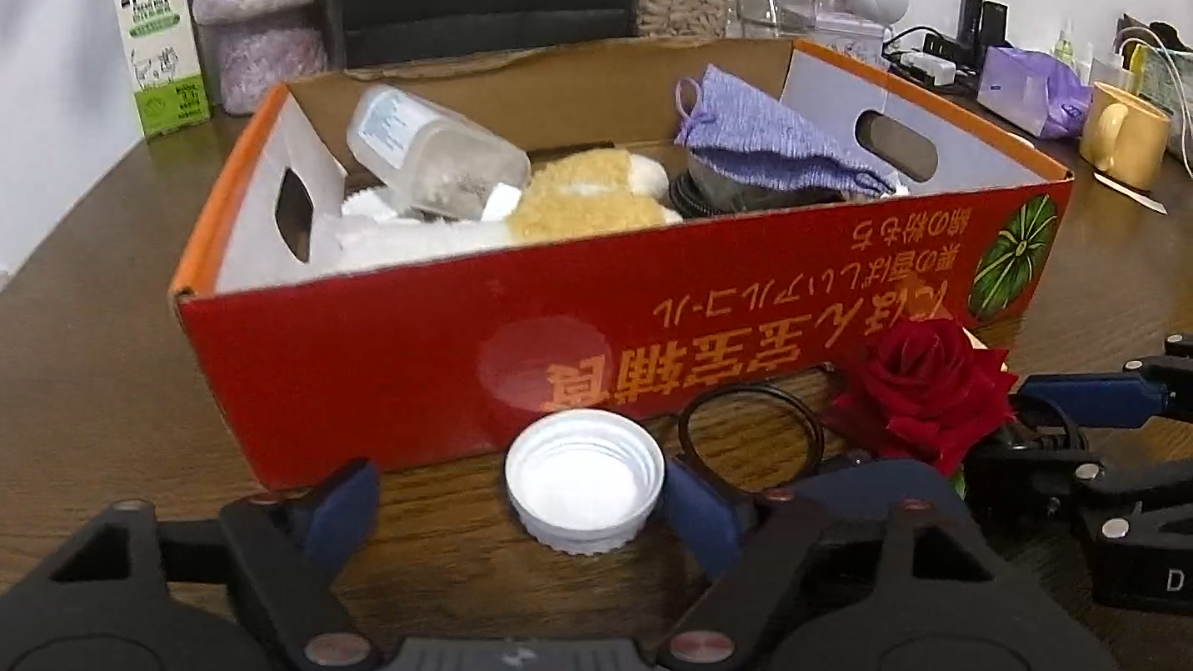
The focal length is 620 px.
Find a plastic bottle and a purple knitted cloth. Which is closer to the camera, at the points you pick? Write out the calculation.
Plastic bottle: pixel (450, 167), depth ≈ 28.1 cm
Purple knitted cloth: pixel (751, 137), depth ≈ 24.2 cm
Comparison: 24.2 < 28.1
Answer: purple knitted cloth
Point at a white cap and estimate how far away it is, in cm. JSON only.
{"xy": [584, 476], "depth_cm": 16.5}
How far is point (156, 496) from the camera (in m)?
0.178
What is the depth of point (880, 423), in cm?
16.6
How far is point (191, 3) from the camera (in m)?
0.484
